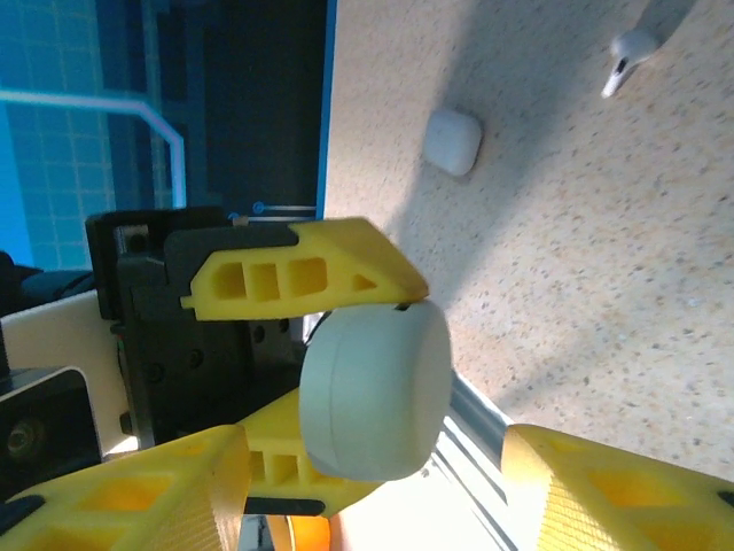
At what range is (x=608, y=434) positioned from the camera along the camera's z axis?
247mm

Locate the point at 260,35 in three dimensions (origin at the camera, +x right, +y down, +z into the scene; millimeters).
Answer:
(-156, -354, 644)

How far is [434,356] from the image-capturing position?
112mm

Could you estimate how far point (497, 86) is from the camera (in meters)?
0.32

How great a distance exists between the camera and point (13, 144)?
22.69 inches

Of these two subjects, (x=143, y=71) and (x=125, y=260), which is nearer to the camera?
(x=125, y=260)

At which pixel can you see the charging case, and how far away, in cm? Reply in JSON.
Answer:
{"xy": [373, 390], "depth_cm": 10.2}

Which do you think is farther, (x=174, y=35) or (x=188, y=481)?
(x=174, y=35)

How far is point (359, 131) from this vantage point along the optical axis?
549mm

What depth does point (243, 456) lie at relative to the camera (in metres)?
0.09

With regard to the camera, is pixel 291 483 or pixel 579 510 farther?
pixel 291 483

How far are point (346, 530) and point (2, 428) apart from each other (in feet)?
2.19

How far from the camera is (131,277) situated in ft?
0.43

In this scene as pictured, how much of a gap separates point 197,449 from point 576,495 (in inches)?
2.42

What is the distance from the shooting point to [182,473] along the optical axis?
6.9 cm

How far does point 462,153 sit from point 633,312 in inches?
6.58

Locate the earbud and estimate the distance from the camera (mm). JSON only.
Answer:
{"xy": [629, 52], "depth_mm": 210}

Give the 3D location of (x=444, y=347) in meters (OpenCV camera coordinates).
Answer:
(0.020, 0.018, 0.118)

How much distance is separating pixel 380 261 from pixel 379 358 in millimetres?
29
